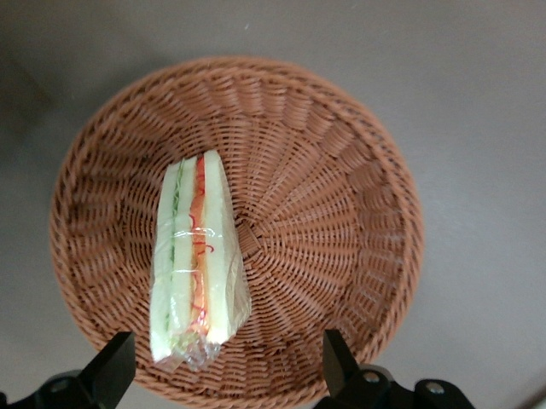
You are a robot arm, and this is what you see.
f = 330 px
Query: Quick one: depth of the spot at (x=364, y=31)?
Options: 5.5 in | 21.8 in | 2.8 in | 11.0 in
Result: 11.0 in
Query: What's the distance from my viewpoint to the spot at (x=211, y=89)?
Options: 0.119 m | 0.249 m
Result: 0.249 m
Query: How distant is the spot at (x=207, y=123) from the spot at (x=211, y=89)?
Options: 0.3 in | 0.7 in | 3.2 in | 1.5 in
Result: 1.5 in
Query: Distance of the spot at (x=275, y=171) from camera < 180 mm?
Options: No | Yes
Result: No
